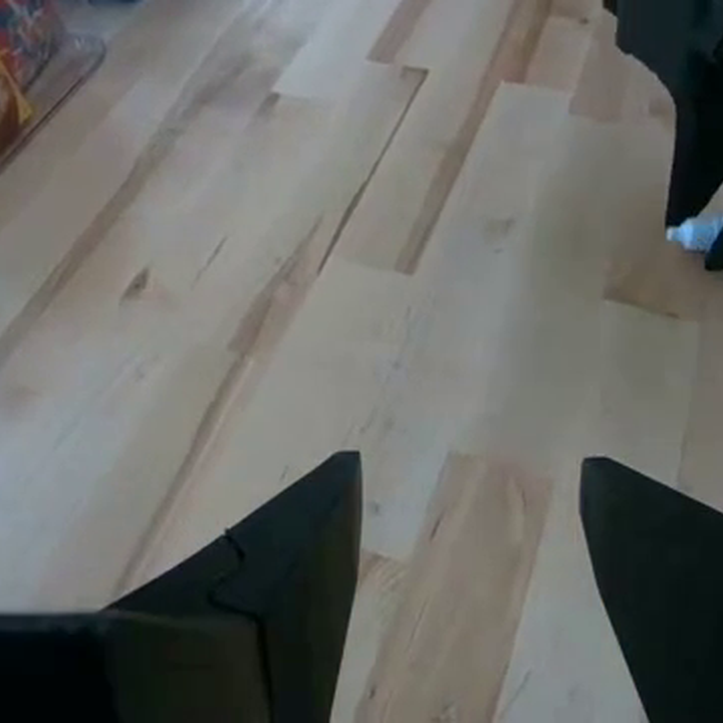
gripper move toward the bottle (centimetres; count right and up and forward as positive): 11.8, 1.2, 20.4
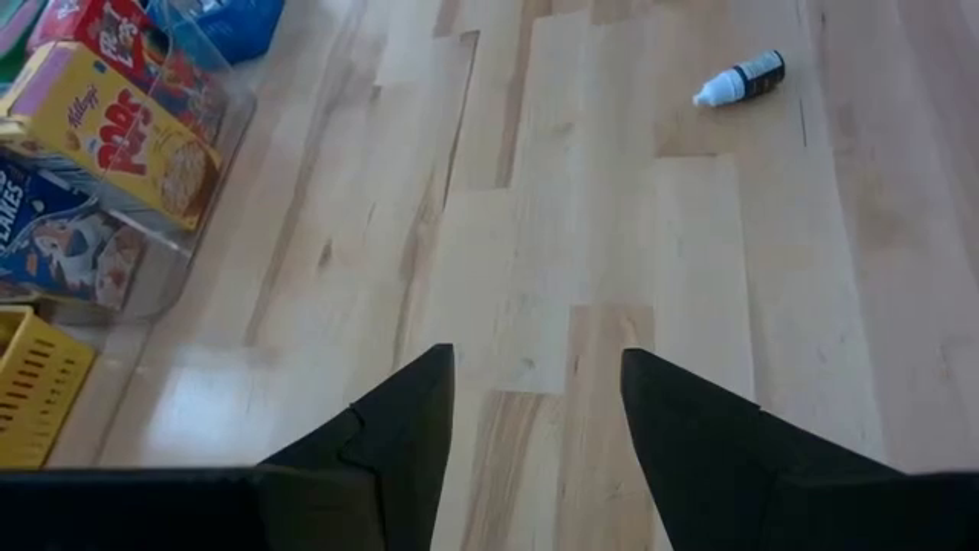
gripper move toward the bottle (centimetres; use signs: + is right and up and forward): 13.5, 6.9, 19.9
